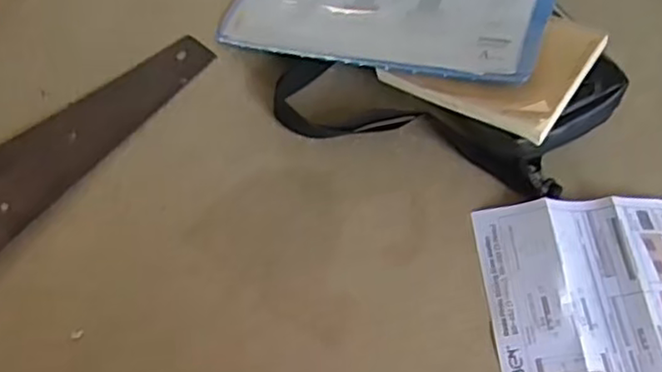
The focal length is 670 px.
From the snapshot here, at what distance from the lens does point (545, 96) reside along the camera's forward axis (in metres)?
0.647

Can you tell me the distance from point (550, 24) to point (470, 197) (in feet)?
0.632

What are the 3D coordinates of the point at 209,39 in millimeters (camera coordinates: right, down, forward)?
(-138, -162, 776)

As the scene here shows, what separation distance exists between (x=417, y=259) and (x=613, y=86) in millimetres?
262

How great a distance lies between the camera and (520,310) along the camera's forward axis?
61.9 cm

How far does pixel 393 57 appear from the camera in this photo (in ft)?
2.414

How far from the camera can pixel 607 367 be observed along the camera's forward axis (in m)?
0.588

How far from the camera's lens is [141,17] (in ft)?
2.574

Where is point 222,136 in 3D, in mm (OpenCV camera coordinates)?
(-115, -49, 715)

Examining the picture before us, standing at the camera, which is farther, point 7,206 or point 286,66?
point 286,66

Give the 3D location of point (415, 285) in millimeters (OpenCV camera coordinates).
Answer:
(80, 96, 634)

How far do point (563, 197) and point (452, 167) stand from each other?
0.379 ft

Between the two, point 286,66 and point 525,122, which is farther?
point 286,66

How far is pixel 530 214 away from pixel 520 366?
0.154 m

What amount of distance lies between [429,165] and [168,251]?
11.07 inches

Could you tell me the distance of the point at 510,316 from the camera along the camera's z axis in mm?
618

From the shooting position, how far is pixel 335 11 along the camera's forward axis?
0.780 m

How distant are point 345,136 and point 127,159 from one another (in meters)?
0.228

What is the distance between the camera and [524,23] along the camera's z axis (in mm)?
708

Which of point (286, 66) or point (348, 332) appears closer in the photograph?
point (348, 332)

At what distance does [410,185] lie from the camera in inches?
27.33
